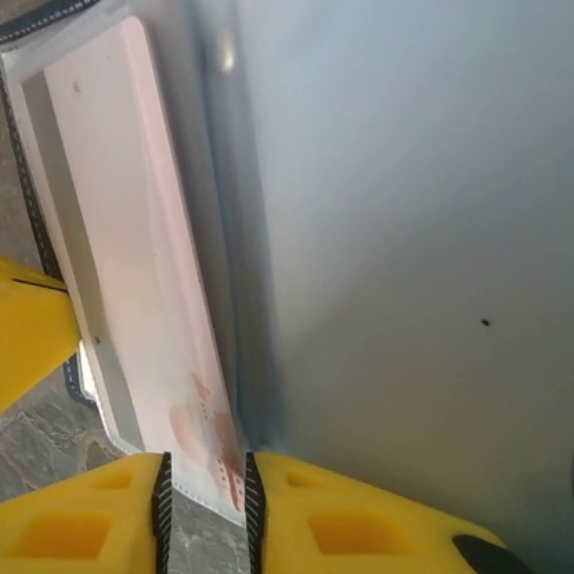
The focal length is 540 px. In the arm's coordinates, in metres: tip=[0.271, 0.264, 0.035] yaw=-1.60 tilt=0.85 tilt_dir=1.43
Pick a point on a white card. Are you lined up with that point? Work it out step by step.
White card: pixel (140, 264)
Where the gripper would land if lowered straight down: (237, 459)
Offset right in the image: about -0.026 m
Offset up in the image: about 0.030 m
Image right, in the arm's axes = (cos(yaw), sin(yaw)) = (cos(-1.60), sin(-1.60)) = (-0.029, -1.000)
Image up, in the arm's axes = (-sin(yaw), cos(yaw)) = (1.000, -0.029)
Move = offset right * image right + offset up * image up = -0.026 * (-0.029, -1.000) + 0.030 * (1.000, -0.029) = (0.031, 0.025) m
Goal = tip + move = (0.271, 0.264) + (0.031, 0.025) = (0.302, 0.289) m
Distance to move = sqrt(0.031^2 + 0.025^2) = 0.040 m
Lined up (within 0.02 m)? 0.040 >= 0.02, so no
